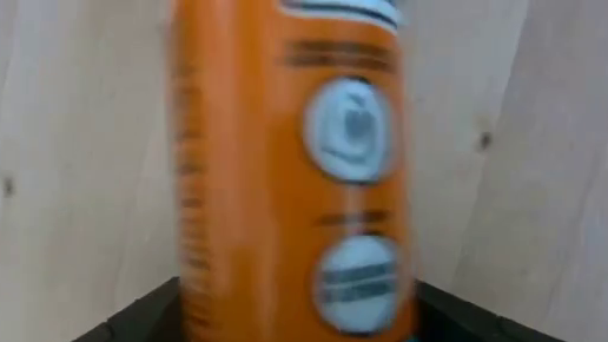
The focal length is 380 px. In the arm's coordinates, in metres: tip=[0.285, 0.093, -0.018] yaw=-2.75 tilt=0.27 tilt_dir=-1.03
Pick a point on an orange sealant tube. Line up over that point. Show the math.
Orange sealant tube: at (297, 288)
Where the gripper would land: (284, 282)
Offset right in the image ≈ 0.001 m
Offset up in the image ≈ 0.009 m
Image right, in the arm's axes = (cos(yaw), sin(yaw)) = (cos(-2.75), sin(-2.75)) = (-0.924, -0.382)
Image up, in the arm's axes = (-sin(yaw), cos(yaw)) = (0.382, -0.924)
Move = offset right * image right + offset up * image up = 0.001 * (-0.924, -0.382) + 0.009 * (0.382, -0.924) = (0.003, -0.009) m
Goal = tip + move = (0.285, 0.093) + (0.003, -0.009) = (0.288, 0.084) m
Length of the move = sqrt(0.003^2 + (-0.009)^2) = 0.009 m
Lined up before the move (within 0.02 m)? 0.009 < 0.02, so yes
